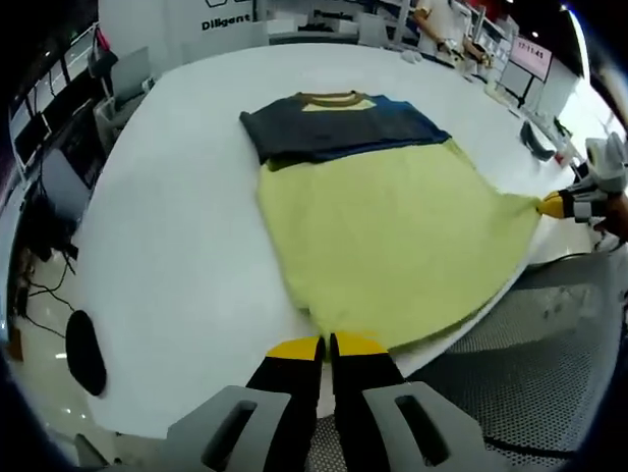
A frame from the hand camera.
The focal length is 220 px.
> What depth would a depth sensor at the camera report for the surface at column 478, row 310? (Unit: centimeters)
17.0
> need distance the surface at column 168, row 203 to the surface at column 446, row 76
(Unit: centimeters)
122.7
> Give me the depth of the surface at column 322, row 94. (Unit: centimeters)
36.6
